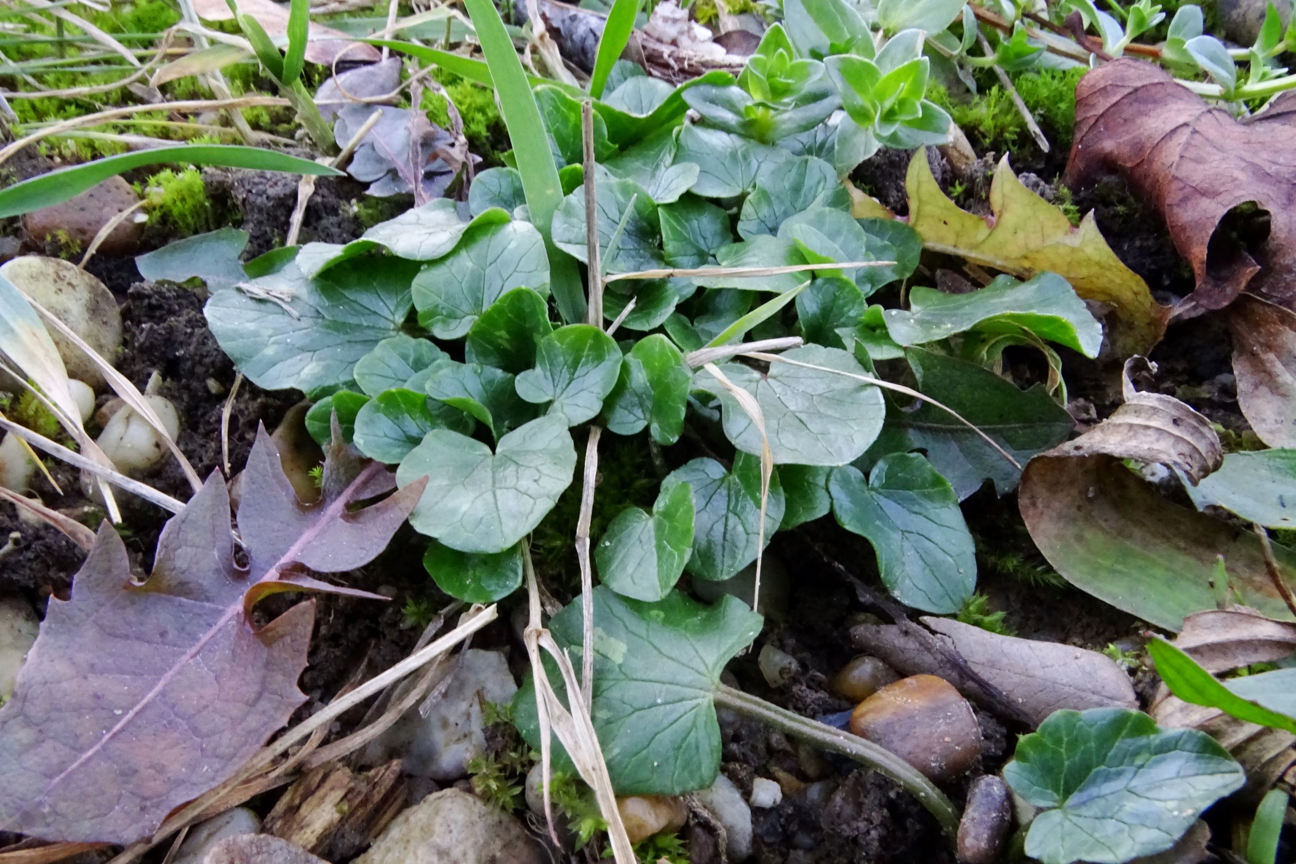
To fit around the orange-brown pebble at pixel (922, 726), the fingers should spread 1.4 centimeters.
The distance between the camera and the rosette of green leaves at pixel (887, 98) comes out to 18.4 centimeters.
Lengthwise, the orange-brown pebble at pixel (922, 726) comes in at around 2.0 centimeters.
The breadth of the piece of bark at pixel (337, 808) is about 1.5 centimeters.
